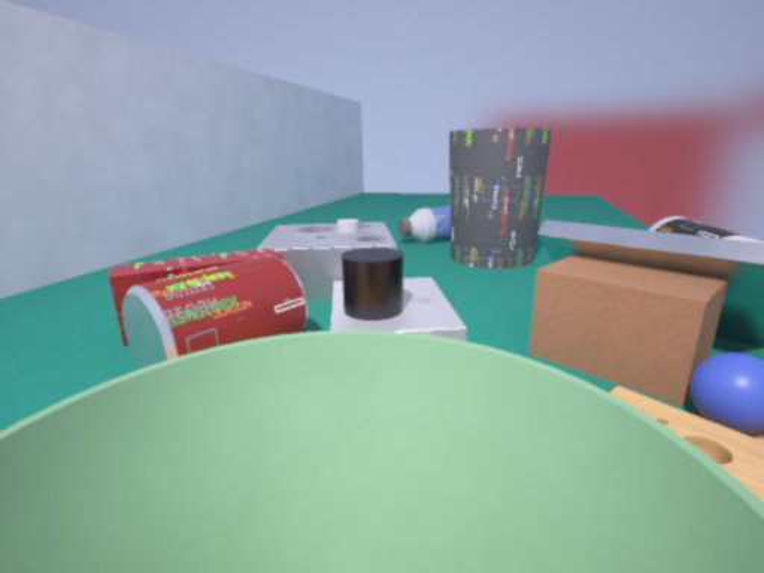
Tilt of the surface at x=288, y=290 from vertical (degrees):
28
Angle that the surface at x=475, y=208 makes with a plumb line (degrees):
3
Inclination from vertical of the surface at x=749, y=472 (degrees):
90
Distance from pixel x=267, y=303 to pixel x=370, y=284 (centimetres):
8
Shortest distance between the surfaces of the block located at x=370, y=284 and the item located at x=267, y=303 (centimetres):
2
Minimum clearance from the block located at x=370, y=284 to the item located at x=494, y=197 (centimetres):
14
